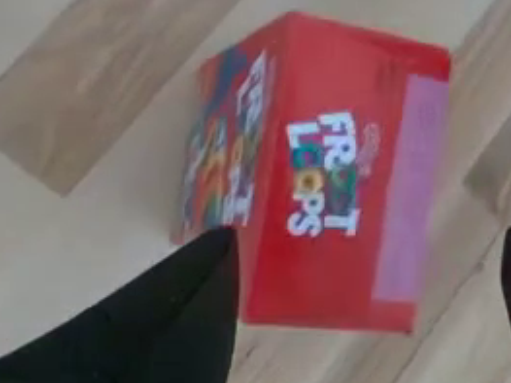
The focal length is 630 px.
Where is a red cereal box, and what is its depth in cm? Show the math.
Position in the image: (315, 144)
Edge pixels: (289, 322), (333, 22)
Size in the image = √((333 - 289)² + (322 - 22)²) = 303 px
Physical size ≈ 7.3 cm
Distance = focal length · physical size / size in the image = 630 · 7.3 / 303 = 15.2 cm
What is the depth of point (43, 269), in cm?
23.4
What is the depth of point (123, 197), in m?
0.244
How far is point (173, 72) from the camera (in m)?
0.250
